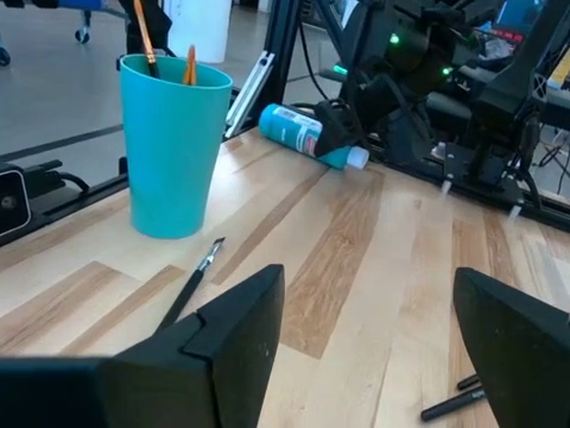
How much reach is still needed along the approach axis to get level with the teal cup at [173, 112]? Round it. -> 17 centimetres
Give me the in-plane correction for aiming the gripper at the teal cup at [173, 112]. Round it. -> Left 12 centimetres, up 3 centimetres
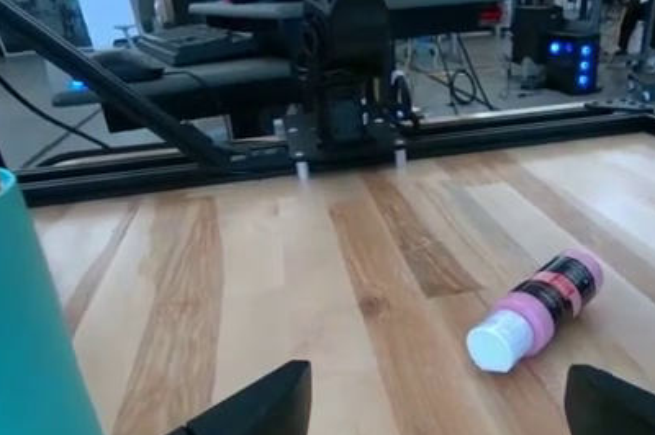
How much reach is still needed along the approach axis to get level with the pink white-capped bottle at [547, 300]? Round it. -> 16 centimetres
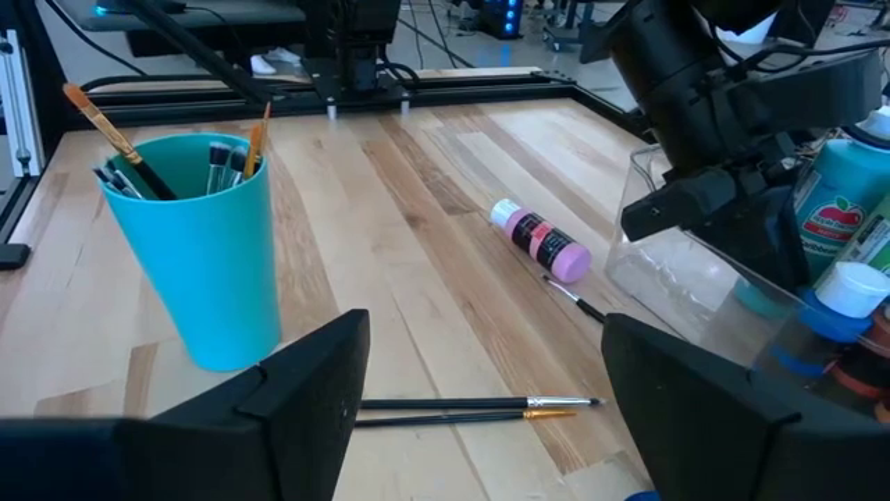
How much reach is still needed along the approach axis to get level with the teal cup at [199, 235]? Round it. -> 11 centimetres
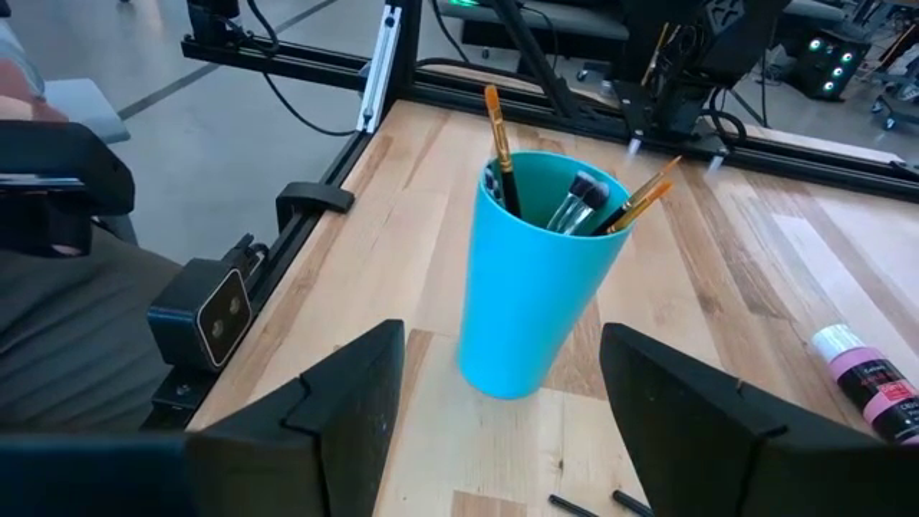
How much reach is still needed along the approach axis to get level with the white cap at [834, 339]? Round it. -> 20 centimetres
